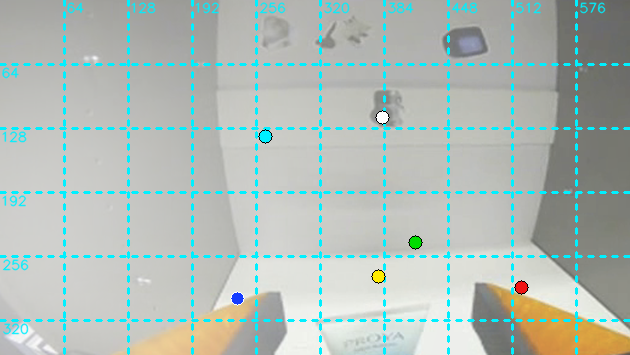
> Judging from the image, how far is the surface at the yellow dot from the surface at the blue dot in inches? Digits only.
6.1
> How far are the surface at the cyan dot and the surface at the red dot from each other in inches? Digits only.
13.2
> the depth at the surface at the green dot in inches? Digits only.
18.3
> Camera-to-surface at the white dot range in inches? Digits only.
16.5
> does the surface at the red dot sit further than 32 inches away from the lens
No.
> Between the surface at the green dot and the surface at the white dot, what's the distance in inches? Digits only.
7.0
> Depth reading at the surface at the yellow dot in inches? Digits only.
16.7
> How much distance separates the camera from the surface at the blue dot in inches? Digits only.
15.4
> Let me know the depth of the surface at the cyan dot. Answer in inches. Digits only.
16.9
